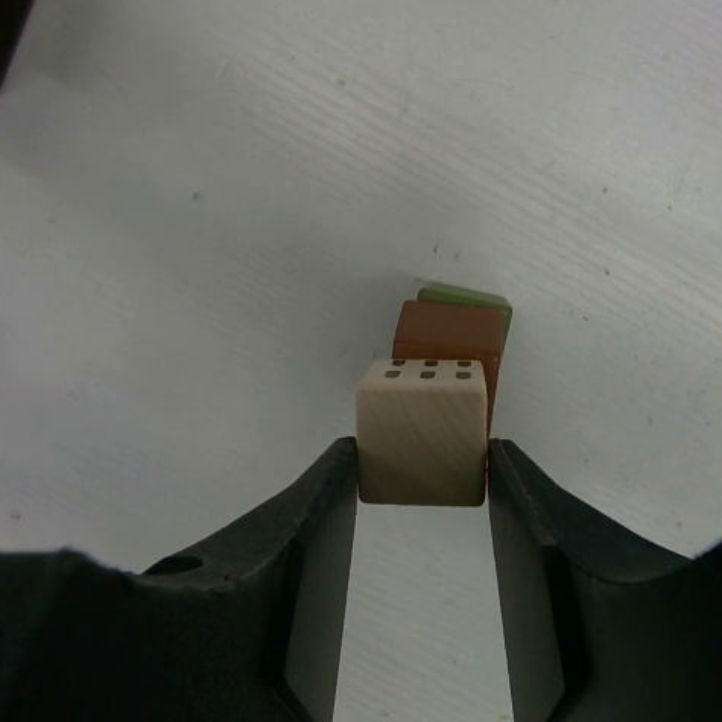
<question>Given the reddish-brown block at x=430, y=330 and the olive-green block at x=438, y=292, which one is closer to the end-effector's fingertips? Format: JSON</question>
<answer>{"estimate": "reddish-brown block"}</answer>
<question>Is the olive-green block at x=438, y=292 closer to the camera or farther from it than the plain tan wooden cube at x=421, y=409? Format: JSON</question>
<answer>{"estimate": "farther"}</answer>
